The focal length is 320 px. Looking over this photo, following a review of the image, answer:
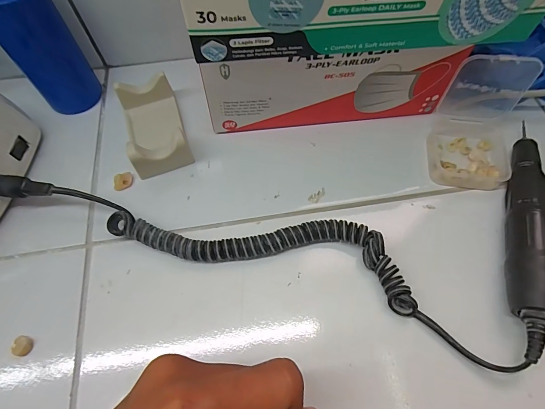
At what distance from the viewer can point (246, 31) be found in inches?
7.13

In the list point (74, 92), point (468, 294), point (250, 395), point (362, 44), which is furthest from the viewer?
point (74, 92)

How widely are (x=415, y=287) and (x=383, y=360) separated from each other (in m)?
0.056

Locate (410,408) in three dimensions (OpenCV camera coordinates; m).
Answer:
(0.082, 0.122, 0.193)

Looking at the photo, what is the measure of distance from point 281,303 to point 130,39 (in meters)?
0.300

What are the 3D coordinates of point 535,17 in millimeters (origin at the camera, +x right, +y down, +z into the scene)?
(157, -112, 195)

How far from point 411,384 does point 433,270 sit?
78 millimetres

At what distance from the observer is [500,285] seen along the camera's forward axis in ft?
0.738

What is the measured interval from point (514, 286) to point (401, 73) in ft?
0.552

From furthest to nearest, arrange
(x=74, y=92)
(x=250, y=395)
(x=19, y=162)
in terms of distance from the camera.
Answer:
1. (x=74, y=92)
2. (x=19, y=162)
3. (x=250, y=395)

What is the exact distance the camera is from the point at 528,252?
21.6cm

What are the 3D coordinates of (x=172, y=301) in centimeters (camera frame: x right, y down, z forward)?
(-7.0, 6.8, 22.2)

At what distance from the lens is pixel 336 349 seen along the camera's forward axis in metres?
0.207

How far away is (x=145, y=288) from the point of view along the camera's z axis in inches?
8.88

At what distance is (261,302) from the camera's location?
0.221m

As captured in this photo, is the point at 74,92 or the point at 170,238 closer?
the point at 170,238

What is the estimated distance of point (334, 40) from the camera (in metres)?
0.193

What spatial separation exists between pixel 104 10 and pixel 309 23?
22.1cm

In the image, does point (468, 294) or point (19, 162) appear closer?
point (468, 294)

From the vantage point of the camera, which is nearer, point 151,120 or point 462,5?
point 462,5

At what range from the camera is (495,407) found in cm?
19.2

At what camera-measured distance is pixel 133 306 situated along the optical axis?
8.71 inches

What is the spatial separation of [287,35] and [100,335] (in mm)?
224
